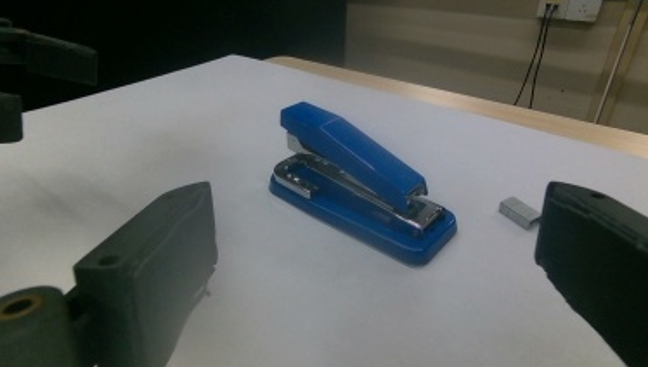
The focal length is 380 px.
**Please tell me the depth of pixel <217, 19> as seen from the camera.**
Around 92.5 centimetres.

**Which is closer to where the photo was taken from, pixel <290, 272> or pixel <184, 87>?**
Pixel <290, 272>.

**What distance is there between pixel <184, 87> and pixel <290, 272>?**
Around 36.8 centimetres.

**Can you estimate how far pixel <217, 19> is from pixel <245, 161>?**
Around 74.0 centimetres.

